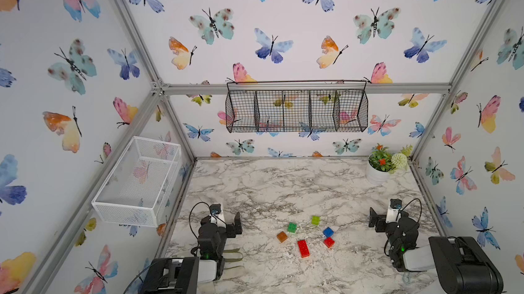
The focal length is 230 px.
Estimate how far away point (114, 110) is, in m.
0.765
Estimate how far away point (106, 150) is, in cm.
72.5
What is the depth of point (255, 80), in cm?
94.9
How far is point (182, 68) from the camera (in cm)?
90.8
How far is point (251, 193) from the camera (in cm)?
109.5
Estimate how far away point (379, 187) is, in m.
1.121
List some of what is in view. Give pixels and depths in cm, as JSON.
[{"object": "orange lego brick", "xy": [281, 236], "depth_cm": 93.7}, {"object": "blue lego brick", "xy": [327, 231], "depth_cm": 95.2}, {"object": "small red lego brick", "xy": [329, 241], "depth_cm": 92.2}, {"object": "black wire basket", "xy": [324, 104], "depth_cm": 100.4}, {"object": "white mesh basket", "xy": [141, 181], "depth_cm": 88.0}, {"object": "green strap loop", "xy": [231, 250], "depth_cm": 91.0}]
